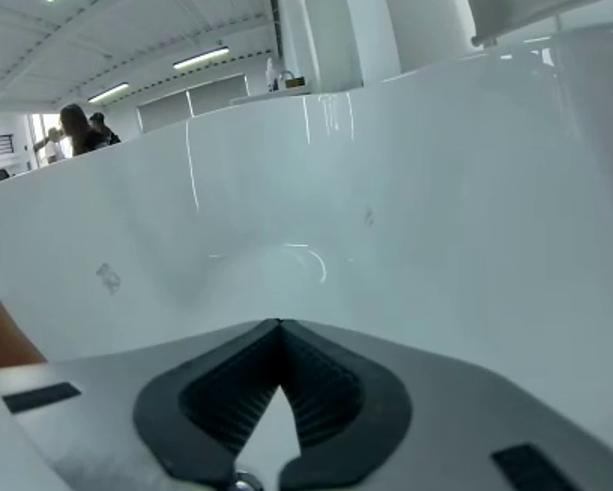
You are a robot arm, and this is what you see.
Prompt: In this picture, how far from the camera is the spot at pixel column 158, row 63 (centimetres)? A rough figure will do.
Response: 290 centimetres

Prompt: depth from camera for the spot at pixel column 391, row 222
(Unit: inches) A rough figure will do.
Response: 13 inches

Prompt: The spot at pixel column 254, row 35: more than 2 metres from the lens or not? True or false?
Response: true

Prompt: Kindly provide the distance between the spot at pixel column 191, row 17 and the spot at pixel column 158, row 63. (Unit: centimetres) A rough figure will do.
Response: 137 centimetres

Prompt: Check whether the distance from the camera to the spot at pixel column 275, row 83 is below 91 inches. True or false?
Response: true

